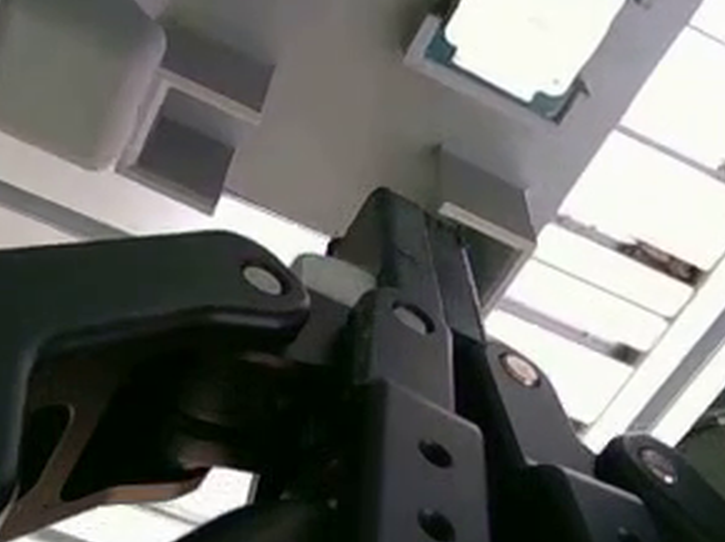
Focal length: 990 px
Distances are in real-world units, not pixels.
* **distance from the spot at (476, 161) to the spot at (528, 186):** 2 cm
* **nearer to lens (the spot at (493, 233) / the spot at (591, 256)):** The spot at (493, 233)
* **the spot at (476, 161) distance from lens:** 34 cm
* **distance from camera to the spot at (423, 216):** 16 cm
